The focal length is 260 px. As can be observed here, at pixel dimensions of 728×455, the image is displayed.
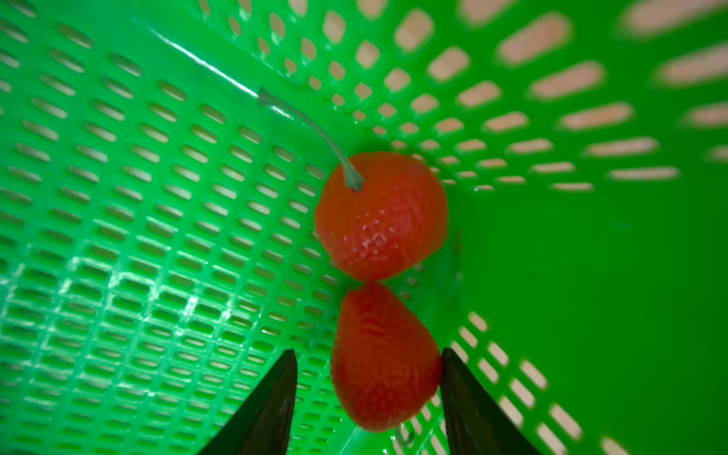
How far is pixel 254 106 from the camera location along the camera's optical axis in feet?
0.32

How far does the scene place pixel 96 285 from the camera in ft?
0.33

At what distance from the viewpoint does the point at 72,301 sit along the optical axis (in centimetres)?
10.0

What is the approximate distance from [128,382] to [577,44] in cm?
18.9

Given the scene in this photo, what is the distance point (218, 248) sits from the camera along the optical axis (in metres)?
0.11

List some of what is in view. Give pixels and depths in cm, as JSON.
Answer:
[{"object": "strawberries", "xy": [384, 362], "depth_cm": 9.1}]

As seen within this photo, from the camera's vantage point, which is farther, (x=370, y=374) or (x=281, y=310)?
(x=281, y=310)

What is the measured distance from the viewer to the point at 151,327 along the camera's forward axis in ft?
0.36

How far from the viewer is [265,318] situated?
12.3cm

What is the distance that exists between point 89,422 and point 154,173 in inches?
4.45

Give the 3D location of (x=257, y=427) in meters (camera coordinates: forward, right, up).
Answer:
(0.068, -0.028, -0.051)

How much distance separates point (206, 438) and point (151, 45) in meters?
0.16

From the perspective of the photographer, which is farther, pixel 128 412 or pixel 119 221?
pixel 128 412

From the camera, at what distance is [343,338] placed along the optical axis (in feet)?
0.33

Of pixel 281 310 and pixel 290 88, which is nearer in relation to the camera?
pixel 290 88

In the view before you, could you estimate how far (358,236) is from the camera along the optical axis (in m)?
0.10

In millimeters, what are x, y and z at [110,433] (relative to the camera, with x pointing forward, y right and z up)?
(119, -118, -91)

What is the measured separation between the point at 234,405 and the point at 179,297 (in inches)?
2.38
